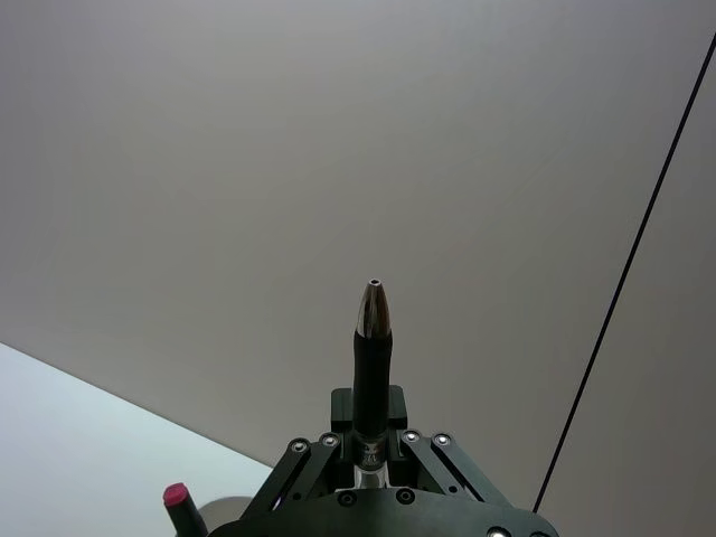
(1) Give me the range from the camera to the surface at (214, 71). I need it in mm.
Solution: Around 500 mm.
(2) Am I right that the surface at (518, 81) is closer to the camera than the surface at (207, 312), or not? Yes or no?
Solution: Yes.
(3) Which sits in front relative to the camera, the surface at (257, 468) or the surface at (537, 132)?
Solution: The surface at (537, 132).
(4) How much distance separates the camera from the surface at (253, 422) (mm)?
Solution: Around 549 mm.
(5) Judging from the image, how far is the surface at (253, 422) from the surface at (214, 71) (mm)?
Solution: Around 422 mm.
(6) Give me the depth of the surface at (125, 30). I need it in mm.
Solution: Around 516 mm.
